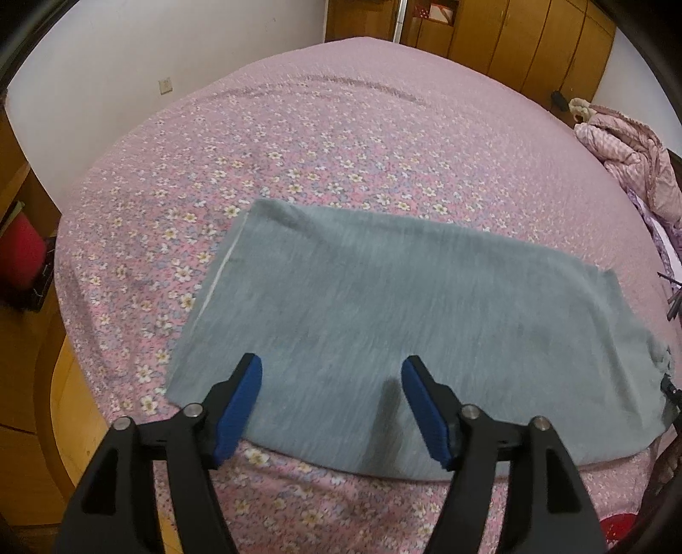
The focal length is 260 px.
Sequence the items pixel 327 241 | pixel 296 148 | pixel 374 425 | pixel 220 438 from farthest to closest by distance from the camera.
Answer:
pixel 296 148, pixel 327 241, pixel 374 425, pixel 220 438

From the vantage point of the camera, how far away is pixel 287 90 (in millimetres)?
290

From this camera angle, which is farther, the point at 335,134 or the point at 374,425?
the point at 335,134

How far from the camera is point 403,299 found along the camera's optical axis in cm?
15.0

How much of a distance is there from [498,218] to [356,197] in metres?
0.134

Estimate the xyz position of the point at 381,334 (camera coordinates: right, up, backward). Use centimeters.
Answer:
(2.8, -2.3, -14.2)

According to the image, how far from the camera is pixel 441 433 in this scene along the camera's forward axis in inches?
2.74

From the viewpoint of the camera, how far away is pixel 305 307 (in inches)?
5.74

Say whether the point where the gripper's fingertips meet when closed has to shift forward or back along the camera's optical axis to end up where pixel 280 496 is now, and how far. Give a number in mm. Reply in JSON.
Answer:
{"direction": "back", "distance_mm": 24}

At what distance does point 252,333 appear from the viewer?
0.456ft

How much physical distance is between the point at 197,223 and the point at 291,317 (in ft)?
0.332

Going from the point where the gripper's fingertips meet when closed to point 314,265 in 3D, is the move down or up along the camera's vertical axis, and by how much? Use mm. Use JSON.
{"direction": "up", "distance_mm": 51}

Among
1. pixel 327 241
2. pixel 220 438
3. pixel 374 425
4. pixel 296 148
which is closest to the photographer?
pixel 220 438

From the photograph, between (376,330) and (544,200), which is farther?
(544,200)

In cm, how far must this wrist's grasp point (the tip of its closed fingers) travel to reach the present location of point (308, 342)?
1.6

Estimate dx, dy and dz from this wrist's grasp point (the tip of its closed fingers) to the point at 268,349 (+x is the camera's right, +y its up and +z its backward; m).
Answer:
(-0.033, 0.004, -0.006)

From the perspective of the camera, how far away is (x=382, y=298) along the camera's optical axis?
0.492 feet

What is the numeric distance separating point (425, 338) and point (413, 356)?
3.6 centimetres

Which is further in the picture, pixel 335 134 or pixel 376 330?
pixel 335 134

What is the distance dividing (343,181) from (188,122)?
0.227 m

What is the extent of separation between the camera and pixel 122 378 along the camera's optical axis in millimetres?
130

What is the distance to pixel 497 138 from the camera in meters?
0.296

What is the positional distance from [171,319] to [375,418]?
0.132 metres

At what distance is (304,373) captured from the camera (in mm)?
132

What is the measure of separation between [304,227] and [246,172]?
3.38 inches

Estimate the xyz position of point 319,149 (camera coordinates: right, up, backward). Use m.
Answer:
(-0.010, 0.129, -0.214)

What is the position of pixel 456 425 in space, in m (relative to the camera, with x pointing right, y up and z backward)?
(0.040, -0.043, -0.070)
